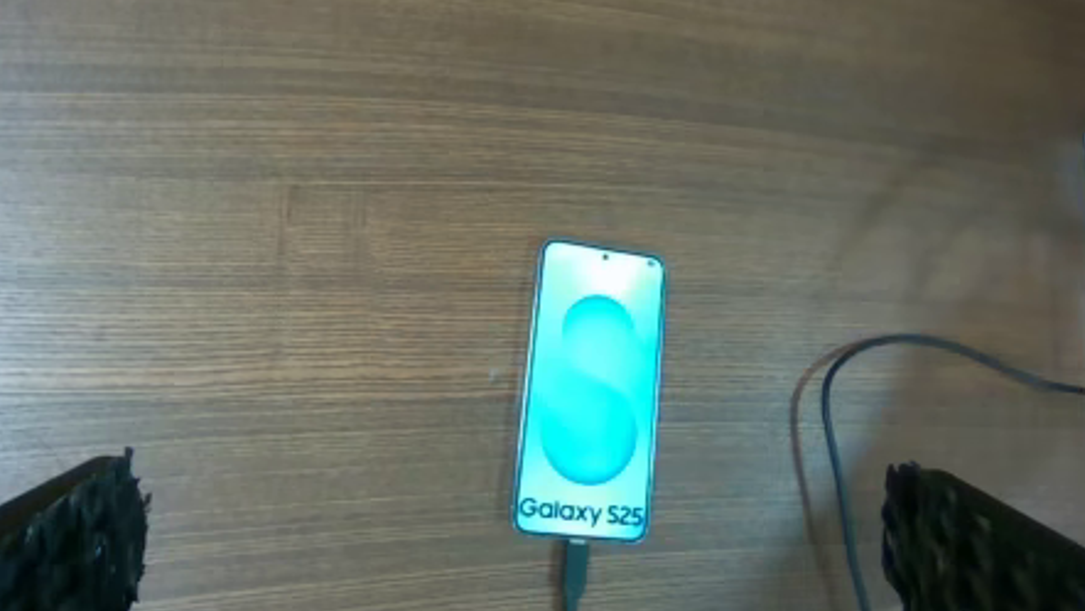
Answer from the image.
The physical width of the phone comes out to 7.0 centimeters.
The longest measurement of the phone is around 14.3 centimeters.
